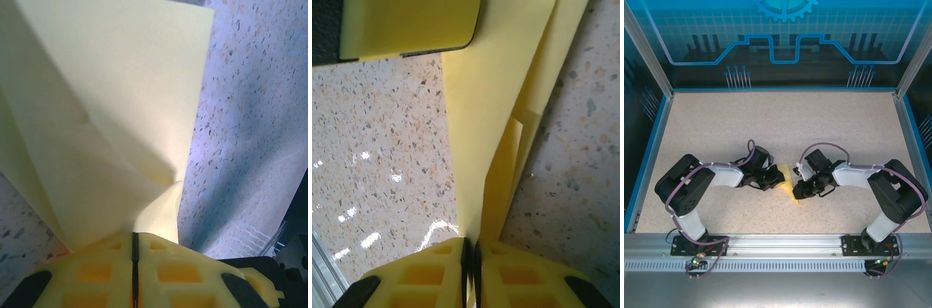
how much up/down does the arm need to go, in the gripper's frame, to face the yellow paper at pixel (114, 109) straight on
Measure in cm. 5.2 up
Need the left-right offset of the yellow paper at pixel (114, 109) wrt the fingertips. Measure in cm. 0.6 left
